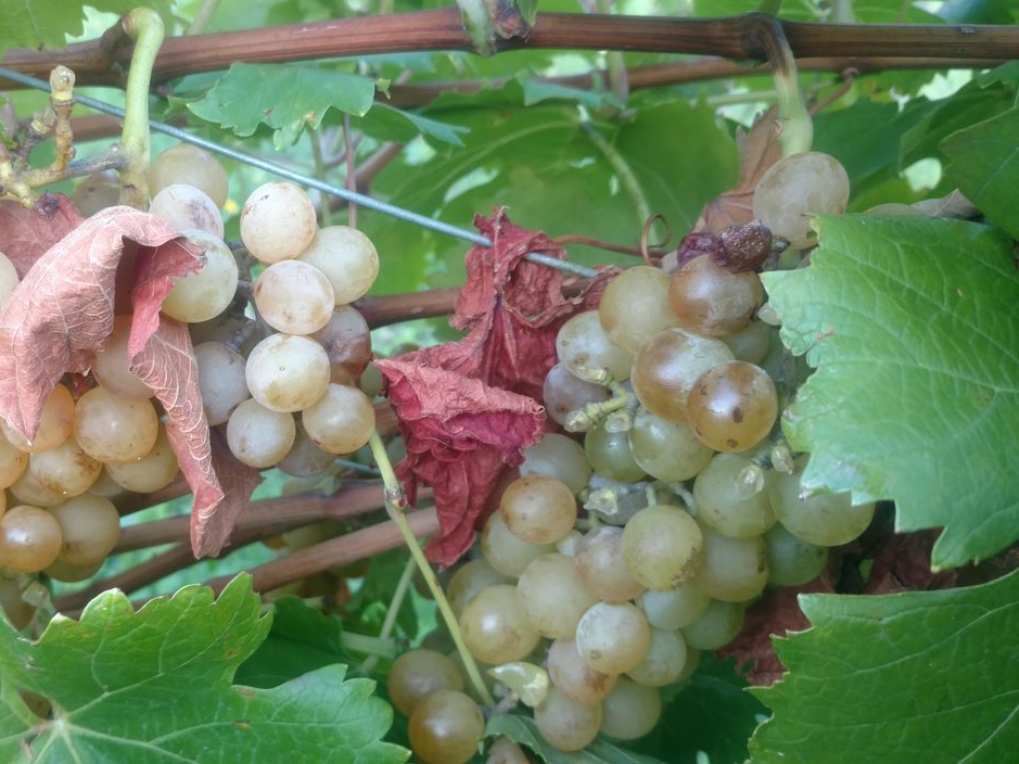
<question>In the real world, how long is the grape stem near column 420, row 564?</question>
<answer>That's around 2.4 inches.</answer>
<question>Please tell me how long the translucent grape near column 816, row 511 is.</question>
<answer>It's about 0.8 inches long.</answer>
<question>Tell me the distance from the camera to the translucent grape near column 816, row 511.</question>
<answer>The depth is 12.0 inches.</answer>
